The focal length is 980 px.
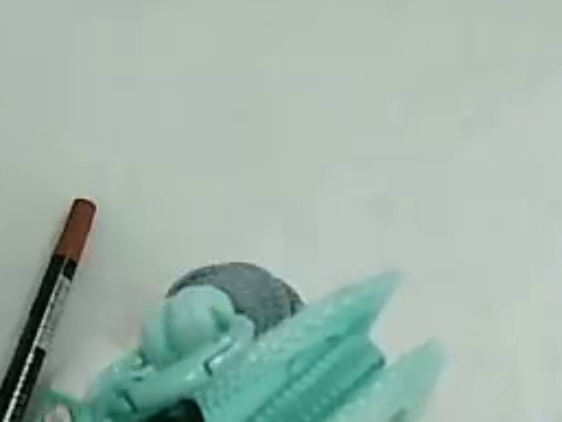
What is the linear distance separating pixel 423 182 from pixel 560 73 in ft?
0.19

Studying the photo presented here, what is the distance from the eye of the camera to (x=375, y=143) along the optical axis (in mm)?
318

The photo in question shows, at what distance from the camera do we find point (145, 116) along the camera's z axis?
32.4cm

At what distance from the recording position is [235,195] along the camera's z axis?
314 millimetres

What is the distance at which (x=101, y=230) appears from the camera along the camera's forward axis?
312 mm

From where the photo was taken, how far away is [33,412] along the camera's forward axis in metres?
0.29

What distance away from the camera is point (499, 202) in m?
0.31

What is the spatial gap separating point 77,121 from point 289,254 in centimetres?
8.3

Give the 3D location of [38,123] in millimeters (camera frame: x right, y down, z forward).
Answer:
(-79, -28, 325)

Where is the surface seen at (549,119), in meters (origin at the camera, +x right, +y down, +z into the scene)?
(0.085, -0.029, 0.318)

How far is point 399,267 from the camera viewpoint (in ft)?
1.00

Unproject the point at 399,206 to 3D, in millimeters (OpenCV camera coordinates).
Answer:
(37, -1, 311)

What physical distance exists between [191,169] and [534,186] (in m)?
0.11

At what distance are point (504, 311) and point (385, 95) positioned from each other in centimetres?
7.9

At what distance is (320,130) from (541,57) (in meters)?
0.07

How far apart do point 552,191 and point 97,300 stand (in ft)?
0.48

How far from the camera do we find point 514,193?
1.019 ft

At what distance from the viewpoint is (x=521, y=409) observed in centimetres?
28.9
